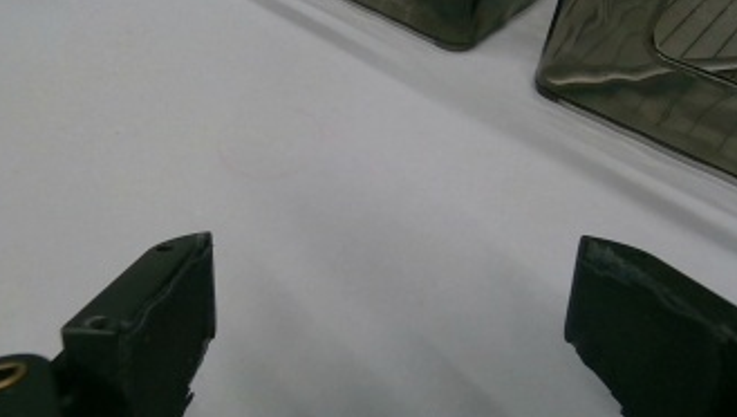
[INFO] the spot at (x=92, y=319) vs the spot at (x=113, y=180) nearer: spot at (x=92, y=319)
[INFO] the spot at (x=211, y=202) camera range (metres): 0.161
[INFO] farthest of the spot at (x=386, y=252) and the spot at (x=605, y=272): spot at (x=386, y=252)
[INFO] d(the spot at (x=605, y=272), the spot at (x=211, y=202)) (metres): 0.120
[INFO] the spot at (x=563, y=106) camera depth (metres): 0.194
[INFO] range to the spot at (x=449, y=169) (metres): 0.171
